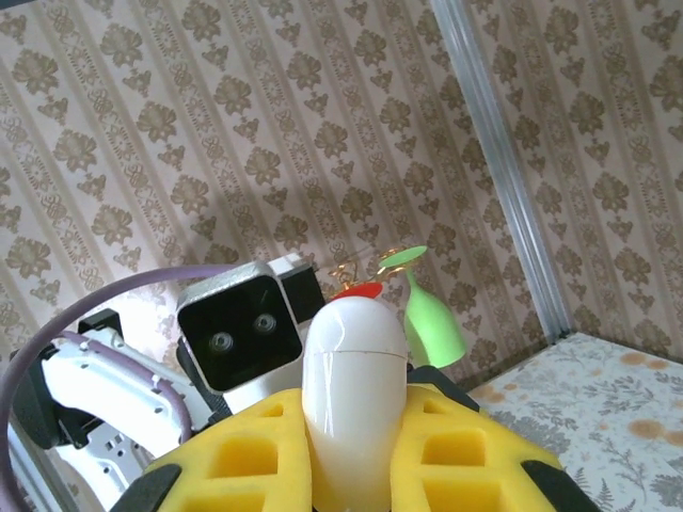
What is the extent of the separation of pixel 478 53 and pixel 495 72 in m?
0.054

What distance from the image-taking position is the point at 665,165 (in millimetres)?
583

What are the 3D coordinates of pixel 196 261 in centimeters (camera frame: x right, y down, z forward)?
(-27.1, 1.1, 76.4)

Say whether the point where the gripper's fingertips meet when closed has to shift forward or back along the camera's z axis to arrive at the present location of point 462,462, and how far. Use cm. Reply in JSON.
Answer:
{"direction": "back", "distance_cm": 2.5}

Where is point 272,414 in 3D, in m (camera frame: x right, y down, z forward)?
(-0.014, 0.031, 0.081)

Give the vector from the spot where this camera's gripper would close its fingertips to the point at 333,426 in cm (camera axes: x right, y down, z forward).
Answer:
(-0.3, -0.5, -1.9)

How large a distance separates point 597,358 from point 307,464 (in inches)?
33.97

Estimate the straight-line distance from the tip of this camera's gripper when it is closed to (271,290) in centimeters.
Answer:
8.1

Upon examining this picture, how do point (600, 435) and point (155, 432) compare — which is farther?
point (600, 435)

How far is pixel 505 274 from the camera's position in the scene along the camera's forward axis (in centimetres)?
91.7

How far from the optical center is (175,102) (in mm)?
736

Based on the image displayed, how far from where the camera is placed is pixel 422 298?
2.031 feet

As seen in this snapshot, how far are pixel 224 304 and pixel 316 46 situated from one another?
29.65 inches

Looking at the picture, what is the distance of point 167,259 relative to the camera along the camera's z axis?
751 mm

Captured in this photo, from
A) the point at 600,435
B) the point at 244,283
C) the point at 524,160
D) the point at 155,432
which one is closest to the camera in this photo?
the point at 244,283

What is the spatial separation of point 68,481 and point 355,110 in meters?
0.857

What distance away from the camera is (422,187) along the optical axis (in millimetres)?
859

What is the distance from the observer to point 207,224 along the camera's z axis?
0.764 meters

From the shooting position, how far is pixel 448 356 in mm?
607

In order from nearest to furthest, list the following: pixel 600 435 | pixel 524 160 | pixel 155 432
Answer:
1. pixel 155 432
2. pixel 600 435
3. pixel 524 160

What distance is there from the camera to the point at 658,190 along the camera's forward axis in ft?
1.988

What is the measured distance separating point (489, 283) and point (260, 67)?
639mm

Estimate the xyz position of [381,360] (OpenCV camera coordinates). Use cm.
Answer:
(0.7, 2.0, 7.8)

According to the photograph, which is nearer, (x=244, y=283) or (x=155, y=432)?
(x=244, y=283)

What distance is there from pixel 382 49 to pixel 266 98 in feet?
0.830

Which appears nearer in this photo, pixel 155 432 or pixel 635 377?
pixel 155 432

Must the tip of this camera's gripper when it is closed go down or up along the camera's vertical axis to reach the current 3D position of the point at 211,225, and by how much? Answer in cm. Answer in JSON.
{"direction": "up", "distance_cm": 9.1}
